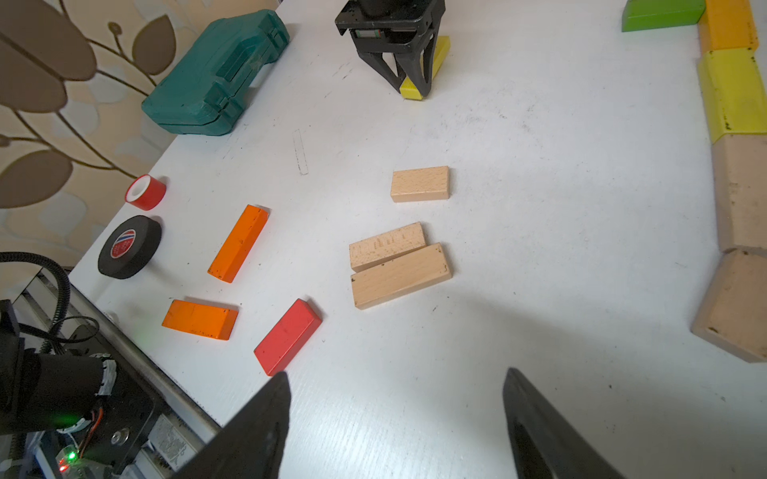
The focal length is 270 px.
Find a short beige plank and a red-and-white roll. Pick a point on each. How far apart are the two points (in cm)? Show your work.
Short beige plank: at (371, 252), depth: about 26.4 cm
Red-and-white roll: at (145, 193), depth: about 43.3 cm
Offset across the image: about 38.4 cm
Depth offset = 43.3 - 26.4 = 16.9 cm
Total distance = sqrt(offset across the image^2 + depth offset^2) = sqrt(38.4^2 + 16.9^2) = 42.0 cm
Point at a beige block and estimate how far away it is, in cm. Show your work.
Position in the image: (416, 270)
Opposite edges: (352, 293), (446, 259)
Span in pixels = sqrt((446 - 352)^2 + (293 - 259)^2) = 100 px
Actual span: about 9.0 cm
Depth = focal length * actual span / span in pixels = 270 * 9.0 / 100 = 24.3 cm
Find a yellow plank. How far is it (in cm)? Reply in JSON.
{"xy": [408, 90], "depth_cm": 34.8}
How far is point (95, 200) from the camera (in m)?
0.510
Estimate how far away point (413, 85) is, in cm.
33.9
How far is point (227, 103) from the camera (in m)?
0.457
